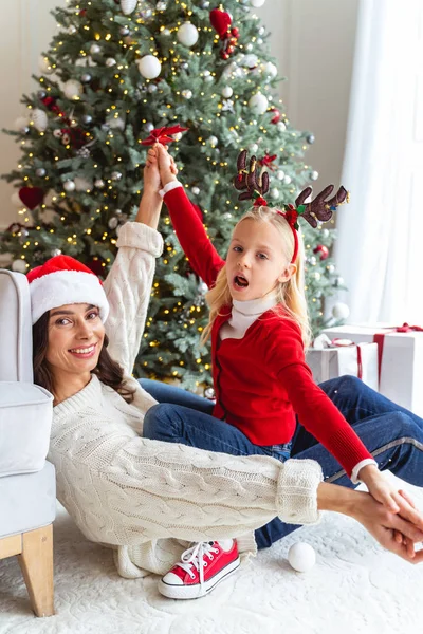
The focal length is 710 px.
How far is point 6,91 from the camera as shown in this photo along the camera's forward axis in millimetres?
4348

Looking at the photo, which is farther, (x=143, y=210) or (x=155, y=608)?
(x=143, y=210)

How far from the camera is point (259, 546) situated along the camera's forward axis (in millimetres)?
1846

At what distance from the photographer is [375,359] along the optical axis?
2793mm

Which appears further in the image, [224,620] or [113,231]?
[113,231]

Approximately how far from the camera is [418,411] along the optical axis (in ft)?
9.09

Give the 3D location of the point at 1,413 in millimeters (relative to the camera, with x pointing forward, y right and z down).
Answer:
(1376, -404, 186)

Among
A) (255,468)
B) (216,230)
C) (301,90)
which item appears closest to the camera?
(255,468)

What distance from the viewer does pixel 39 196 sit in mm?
3332

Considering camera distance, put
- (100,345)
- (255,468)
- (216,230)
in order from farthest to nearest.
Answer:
(216,230), (100,345), (255,468)

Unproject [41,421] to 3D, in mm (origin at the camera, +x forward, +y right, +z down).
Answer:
(1423, -338, 207)

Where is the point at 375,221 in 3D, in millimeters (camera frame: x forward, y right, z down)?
(3748, 862, -502)

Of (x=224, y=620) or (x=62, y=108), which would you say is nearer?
(x=224, y=620)

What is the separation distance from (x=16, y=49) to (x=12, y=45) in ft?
0.11

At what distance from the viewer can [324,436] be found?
1334 millimetres

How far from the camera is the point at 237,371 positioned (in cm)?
171

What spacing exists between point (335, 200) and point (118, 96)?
1756mm

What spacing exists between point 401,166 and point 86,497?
275 cm

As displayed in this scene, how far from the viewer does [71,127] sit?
10.5ft

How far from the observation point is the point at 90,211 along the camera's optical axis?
312cm

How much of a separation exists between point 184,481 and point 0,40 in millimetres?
3706

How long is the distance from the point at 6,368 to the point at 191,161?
184 centimetres

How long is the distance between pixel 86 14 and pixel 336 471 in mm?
2374
